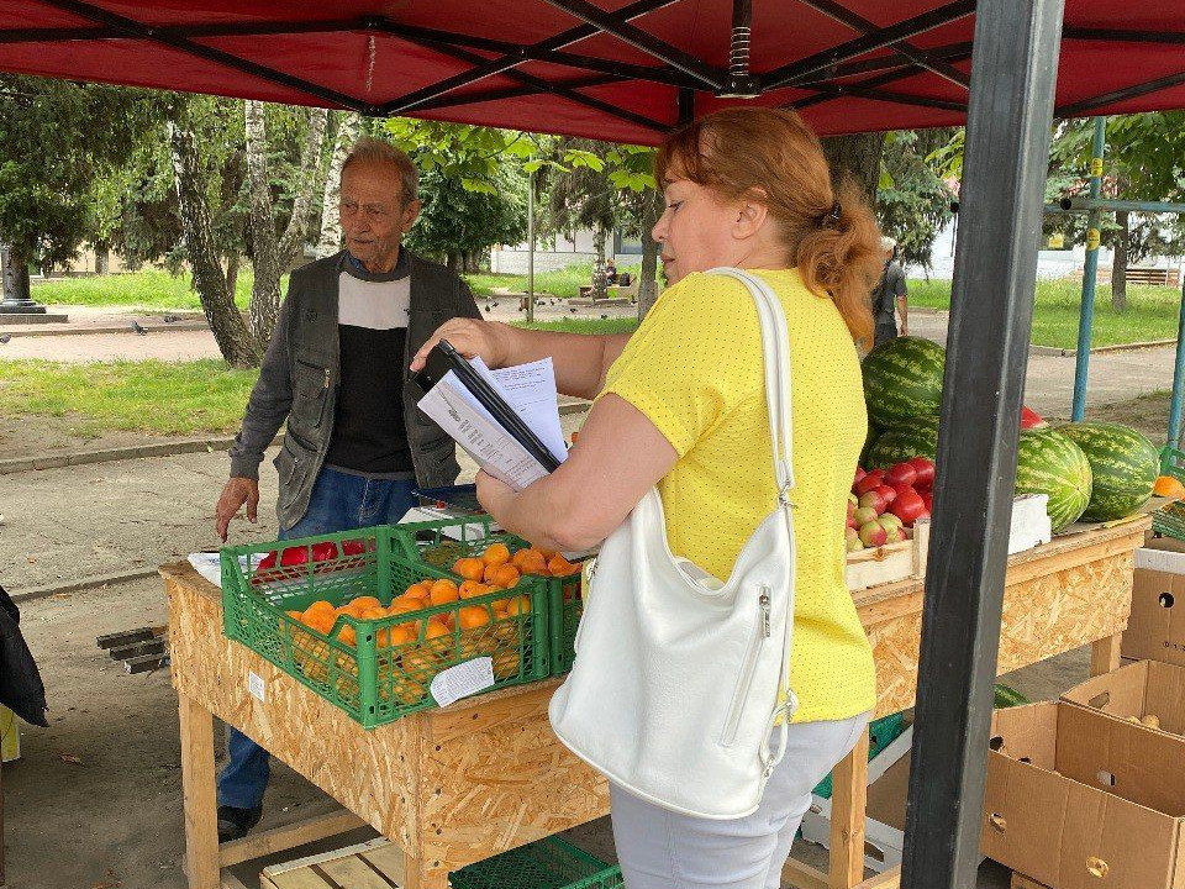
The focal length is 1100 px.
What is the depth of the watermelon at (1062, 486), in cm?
382.8
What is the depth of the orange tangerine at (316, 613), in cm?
258.2
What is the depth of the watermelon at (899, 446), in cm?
411.7
